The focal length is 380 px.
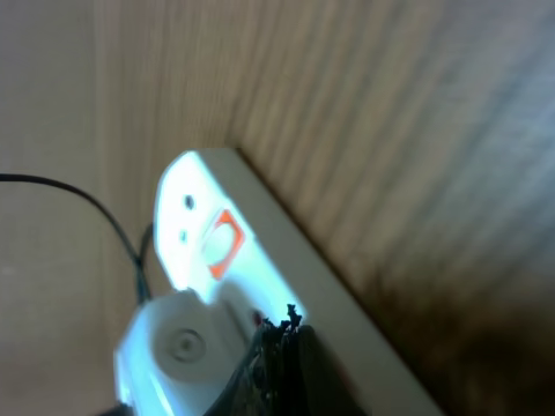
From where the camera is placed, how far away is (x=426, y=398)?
0.09 meters

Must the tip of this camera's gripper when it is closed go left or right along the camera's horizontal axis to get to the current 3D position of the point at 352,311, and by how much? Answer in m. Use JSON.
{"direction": "right", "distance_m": 0.017}

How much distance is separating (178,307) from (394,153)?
0.239 ft

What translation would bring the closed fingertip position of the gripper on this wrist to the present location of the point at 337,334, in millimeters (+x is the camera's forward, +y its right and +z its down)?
(5, 12, -1)

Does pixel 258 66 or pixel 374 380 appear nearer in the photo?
pixel 374 380

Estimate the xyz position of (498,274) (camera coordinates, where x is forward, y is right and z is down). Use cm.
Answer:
(7.5, 4.6, 1.4)

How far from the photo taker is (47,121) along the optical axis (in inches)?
14.92

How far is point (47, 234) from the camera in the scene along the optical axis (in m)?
0.47

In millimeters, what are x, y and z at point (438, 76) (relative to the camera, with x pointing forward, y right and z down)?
(78, 35, -28)

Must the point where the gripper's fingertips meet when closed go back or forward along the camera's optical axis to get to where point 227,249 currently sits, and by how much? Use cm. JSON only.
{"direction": "forward", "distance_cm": 3.0}

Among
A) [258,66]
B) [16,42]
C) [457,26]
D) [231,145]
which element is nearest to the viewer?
[457,26]

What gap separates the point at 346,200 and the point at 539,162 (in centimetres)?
5.1

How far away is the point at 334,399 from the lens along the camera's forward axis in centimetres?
5.7

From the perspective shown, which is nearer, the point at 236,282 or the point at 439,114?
the point at 439,114

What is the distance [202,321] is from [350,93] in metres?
0.07

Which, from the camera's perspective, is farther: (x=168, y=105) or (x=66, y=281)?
(x=66, y=281)

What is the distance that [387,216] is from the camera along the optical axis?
96 mm

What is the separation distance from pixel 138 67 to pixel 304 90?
167 millimetres

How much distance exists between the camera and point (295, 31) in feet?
0.37

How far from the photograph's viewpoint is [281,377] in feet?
0.24

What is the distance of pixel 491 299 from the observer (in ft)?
0.25

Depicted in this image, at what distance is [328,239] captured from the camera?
0.383 ft

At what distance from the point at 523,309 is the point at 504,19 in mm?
56

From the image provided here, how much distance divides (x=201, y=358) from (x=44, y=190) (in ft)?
1.36

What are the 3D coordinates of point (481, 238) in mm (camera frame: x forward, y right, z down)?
(77, 43, 6)

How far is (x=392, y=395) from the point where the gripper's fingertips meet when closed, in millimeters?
27

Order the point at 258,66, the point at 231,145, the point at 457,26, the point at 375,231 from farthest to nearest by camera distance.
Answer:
the point at 231,145, the point at 258,66, the point at 375,231, the point at 457,26
